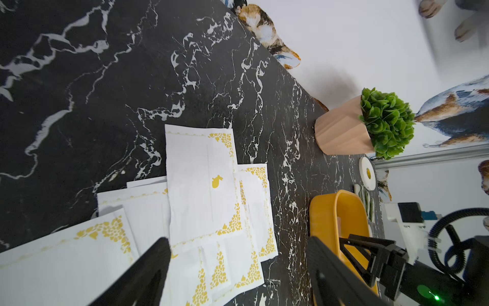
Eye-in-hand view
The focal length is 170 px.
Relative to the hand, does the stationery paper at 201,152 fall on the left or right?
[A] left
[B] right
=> [A]
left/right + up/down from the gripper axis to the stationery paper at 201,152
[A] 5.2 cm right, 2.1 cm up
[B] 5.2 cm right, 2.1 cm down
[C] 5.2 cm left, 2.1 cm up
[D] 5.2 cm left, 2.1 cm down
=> [D]
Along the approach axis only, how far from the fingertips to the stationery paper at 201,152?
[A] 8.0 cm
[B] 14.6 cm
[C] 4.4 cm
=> [B]
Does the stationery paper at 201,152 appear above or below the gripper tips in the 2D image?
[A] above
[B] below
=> [A]
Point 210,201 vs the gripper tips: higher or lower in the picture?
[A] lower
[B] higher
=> [B]
